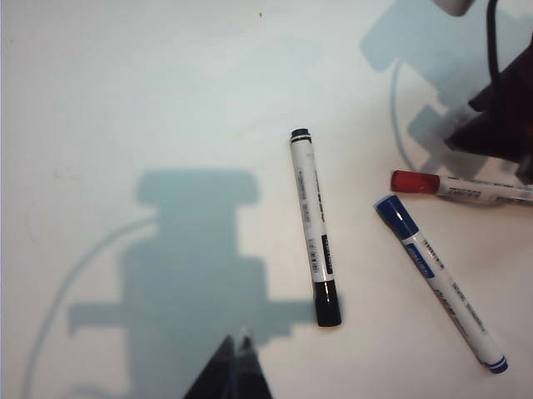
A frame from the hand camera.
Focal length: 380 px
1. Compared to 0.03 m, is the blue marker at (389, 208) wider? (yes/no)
No.
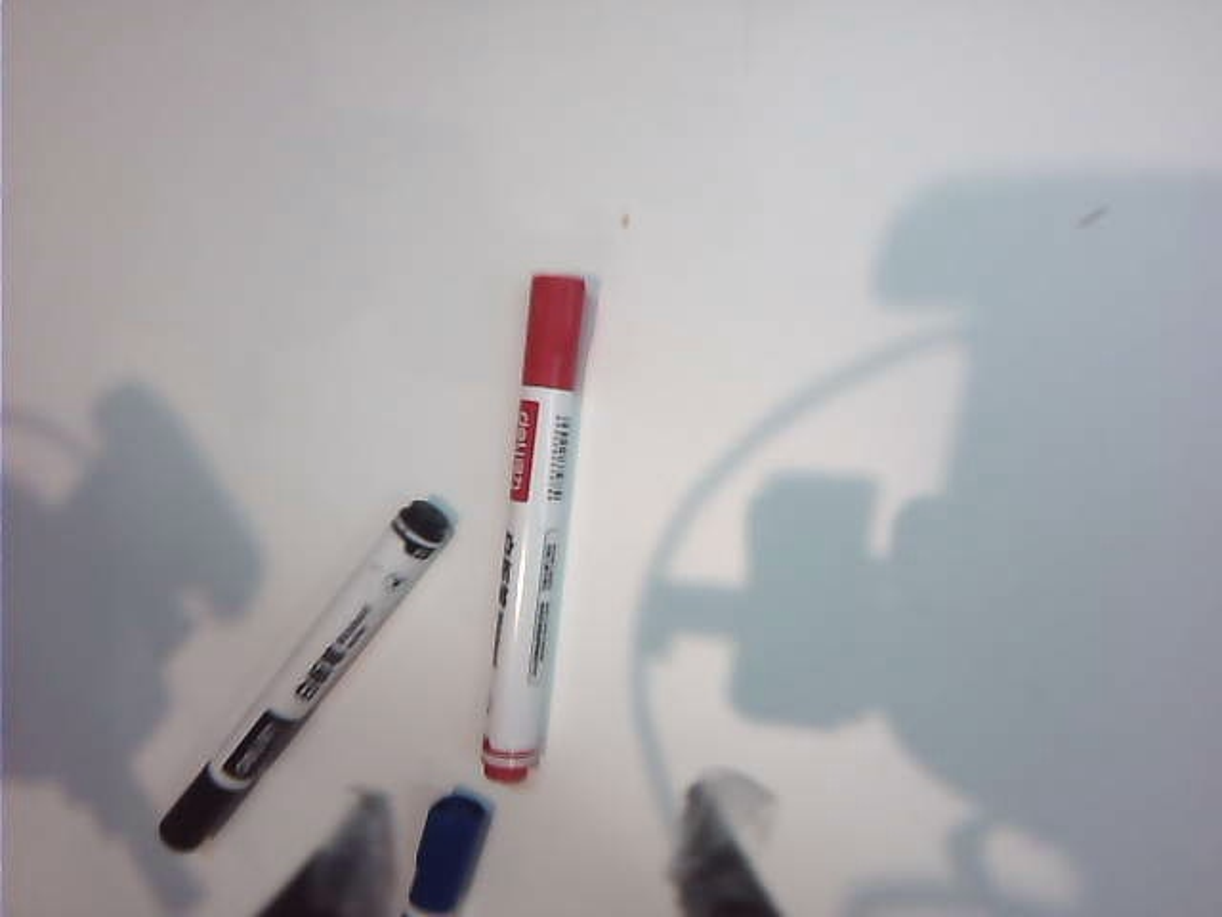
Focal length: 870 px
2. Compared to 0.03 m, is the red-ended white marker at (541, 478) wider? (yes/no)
No.
